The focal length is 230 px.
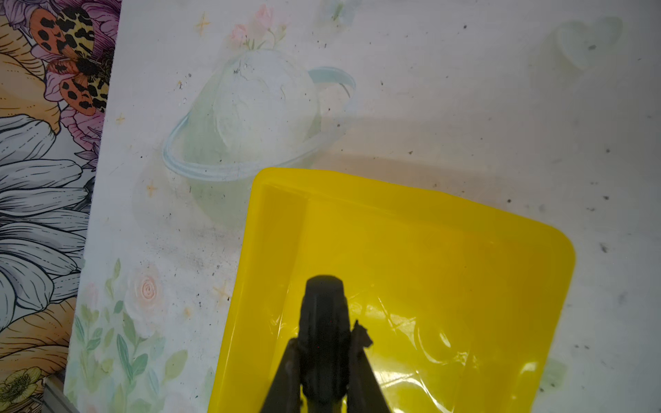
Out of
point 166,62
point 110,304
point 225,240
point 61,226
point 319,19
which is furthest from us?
point 61,226

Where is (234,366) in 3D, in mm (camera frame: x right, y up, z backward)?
(-75, -117, -192)

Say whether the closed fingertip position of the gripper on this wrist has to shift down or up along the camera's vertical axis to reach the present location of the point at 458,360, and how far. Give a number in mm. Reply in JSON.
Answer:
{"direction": "down", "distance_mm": 53}

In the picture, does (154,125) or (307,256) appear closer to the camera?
(307,256)

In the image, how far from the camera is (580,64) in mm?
156

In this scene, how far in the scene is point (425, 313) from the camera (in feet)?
0.609

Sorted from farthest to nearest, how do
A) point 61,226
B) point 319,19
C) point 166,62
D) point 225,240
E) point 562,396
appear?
point 61,226 → point 166,62 → point 225,240 → point 319,19 → point 562,396

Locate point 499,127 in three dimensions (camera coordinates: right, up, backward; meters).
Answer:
(0.130, 0.061, -0.172)

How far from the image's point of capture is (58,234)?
0.426 m

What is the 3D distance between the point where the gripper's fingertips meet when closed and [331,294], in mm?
24

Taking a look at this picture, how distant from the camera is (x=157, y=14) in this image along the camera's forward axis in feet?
1.104

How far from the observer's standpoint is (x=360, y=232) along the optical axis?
20.7 cm

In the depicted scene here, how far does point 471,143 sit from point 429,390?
0.185 m

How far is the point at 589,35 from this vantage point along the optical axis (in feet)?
0.506

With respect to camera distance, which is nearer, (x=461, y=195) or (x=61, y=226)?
(x=461, y=195)

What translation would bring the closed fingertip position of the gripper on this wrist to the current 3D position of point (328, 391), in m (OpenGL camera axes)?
(0.002, 0.001, 0.025)

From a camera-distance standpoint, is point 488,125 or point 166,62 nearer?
point 488,125

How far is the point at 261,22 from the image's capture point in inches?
10.24

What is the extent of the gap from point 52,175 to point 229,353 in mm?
492

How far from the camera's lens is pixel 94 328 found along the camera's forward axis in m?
0.379

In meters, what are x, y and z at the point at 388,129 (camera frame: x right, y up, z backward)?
(0.056, 0.070, -0.203)

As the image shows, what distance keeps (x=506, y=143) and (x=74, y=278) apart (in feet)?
2.305

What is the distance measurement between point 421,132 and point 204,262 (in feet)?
0.900

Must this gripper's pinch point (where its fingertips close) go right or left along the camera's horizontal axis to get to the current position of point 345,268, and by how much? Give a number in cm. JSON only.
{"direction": "right", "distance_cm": 2.0}

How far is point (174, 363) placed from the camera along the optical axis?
30.2 centimetres

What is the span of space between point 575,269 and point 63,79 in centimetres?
71.5

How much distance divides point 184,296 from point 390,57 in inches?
13.51
